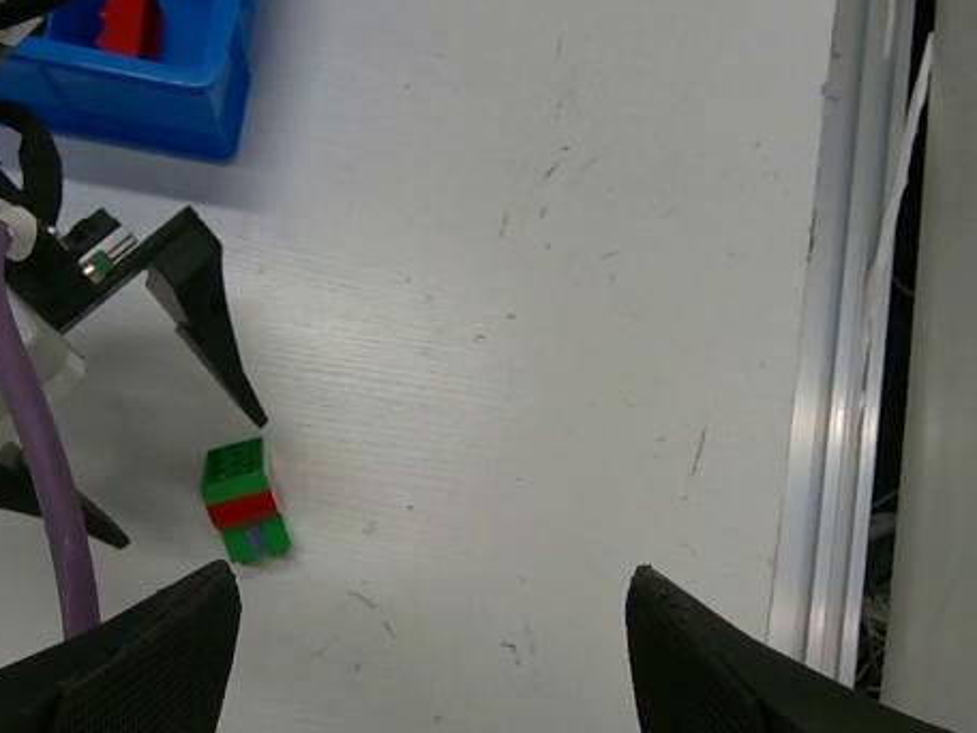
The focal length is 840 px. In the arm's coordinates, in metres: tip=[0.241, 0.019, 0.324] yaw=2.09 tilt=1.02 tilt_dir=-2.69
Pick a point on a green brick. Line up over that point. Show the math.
Green brick: at (234, 470)
Going straight down, the gripper lands at: (395, 593)
Offset right in the image ~ -0.080 m
Offset up in the image ~ 0.059 m
Image right, in the arm's axes = (cos(yaw), sin(yaw)) = (cos(2.09), sin(2.09)) = (-0.496, 0.868)
Image up, in the arm's axes = (-sin(yaw), cos(yaw)) = (-0.868, -0.496)
Move = offset right * image right + offset up * image up = -0.080 * (-0.496, 0.868) + 0.059 * (-0.868, -0.496) = (-0.012, -0.099) m
Target = tip + move = (0.241, 0.019) + (-0.012, -0.099) = (0.229, -0.080) m
Length of the move = sqrt((-0.012)**2 + (-0.099)**2) = 0.100 m
Lined up to begin with (within 0.02 m)? 0.100 >= 0.02, so no
